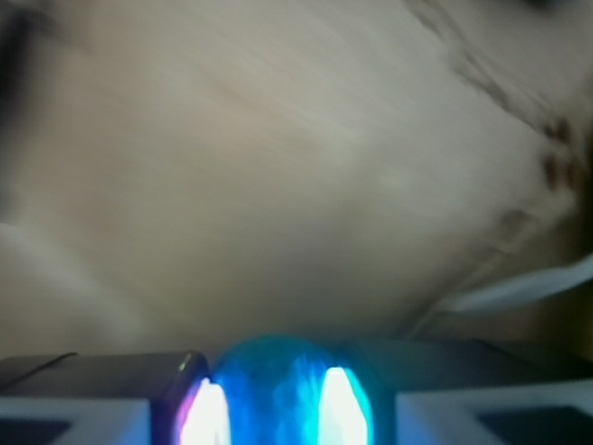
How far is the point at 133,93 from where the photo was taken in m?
0.080

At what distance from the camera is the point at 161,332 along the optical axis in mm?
88

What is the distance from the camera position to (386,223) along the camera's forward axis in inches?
3.30

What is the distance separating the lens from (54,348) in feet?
0.288

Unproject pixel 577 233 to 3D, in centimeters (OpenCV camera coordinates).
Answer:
(6.2, 0.2, 8.3)

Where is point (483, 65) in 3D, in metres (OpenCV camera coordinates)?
(0.039, -0.032, 0.079)

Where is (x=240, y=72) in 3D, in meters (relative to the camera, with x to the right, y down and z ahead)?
(-0.012, -0.032, 0.080)

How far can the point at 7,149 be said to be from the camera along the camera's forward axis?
8.2 cm

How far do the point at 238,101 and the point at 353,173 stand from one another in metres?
0.029

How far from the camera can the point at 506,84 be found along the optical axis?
0.080 m

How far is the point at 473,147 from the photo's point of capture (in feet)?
0.267

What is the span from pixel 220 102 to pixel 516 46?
0.063 metres

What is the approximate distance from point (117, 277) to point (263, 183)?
0.043 metres

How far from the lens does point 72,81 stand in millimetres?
80

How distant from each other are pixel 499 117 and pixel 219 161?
0.060 metres

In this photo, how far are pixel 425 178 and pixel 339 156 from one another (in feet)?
0.063

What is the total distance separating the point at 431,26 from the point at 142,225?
0.250 feet

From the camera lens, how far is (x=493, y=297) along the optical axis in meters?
0.085
